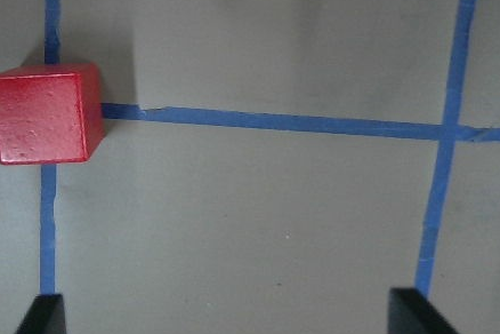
how far do my fingers have to go to hit the red block, each way
Answer: 8.4 centimeters to the left, 4.9 centimeters up and 11.9 centimeters forward to get there.
